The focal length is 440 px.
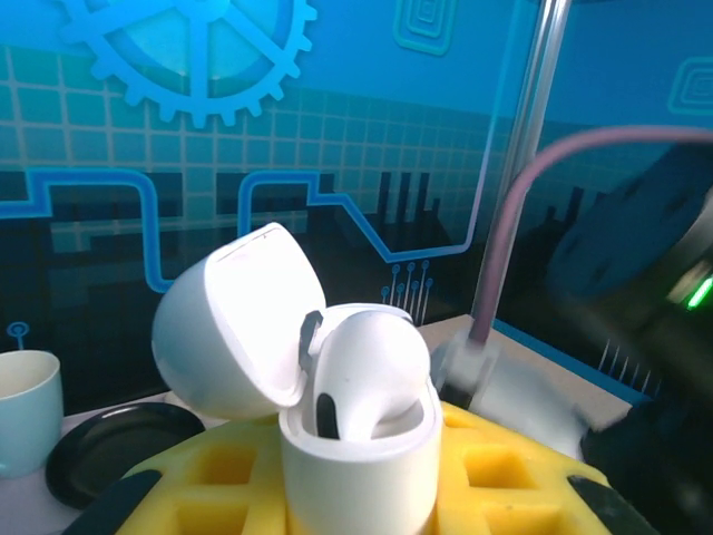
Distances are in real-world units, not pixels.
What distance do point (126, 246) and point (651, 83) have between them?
0.787 meters

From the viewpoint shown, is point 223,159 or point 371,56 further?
point 371,56

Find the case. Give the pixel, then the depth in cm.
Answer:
(357, 468), 4.7 cm

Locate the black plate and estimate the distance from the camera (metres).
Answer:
(111, 446), 0.462 metres

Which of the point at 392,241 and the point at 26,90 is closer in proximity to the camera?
the point at 26,90

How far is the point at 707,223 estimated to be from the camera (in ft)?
0.361

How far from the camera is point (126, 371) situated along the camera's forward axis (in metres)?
0.544

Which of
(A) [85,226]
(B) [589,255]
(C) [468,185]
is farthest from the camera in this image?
(C) [468,185]

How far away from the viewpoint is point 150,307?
537 mm

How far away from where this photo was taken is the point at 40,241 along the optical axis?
44.6 centimetres

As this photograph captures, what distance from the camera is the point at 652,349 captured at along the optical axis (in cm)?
12.4

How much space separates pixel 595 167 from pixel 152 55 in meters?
0.694

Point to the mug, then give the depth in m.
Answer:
(25, 407), 0.399 m

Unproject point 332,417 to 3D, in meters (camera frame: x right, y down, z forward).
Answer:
(-0.003, 0.018, 0.051)

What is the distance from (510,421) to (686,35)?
73.4cm

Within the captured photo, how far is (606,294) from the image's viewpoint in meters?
0.122

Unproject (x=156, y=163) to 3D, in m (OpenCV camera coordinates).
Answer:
(-0.226, -0.117, 0.488)

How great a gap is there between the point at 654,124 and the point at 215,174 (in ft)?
2.165

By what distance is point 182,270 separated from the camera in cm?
54.6

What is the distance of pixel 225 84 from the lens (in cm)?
50.4
